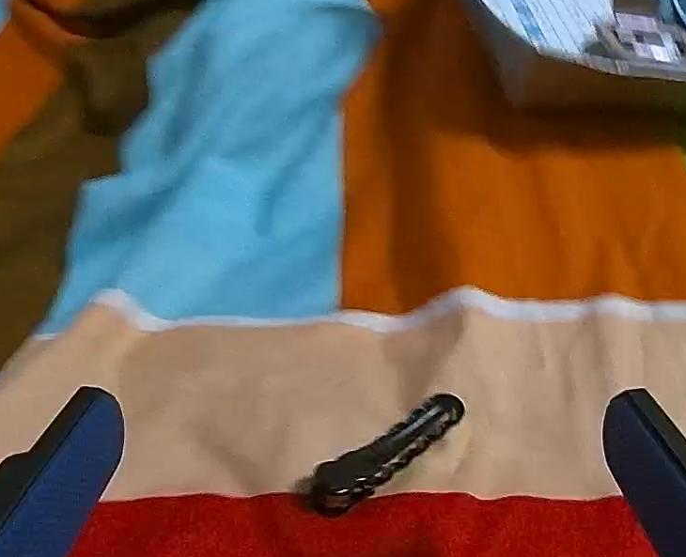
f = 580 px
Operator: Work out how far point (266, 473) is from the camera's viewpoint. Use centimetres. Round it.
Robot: 17
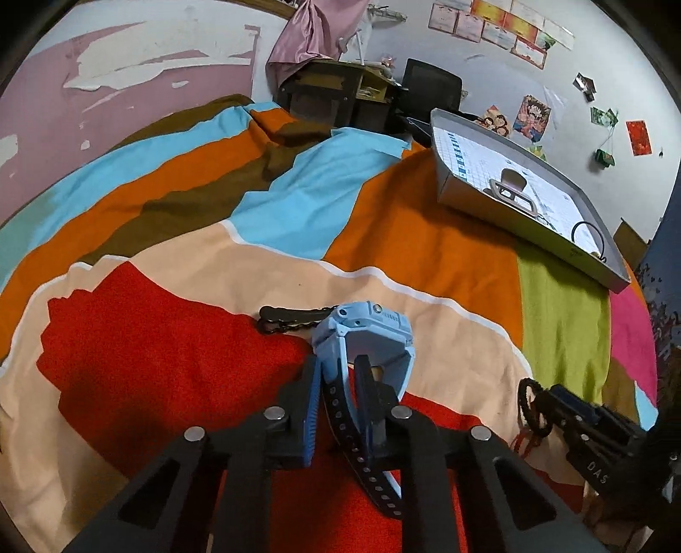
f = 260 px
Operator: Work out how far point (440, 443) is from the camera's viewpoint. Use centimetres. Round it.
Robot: 6
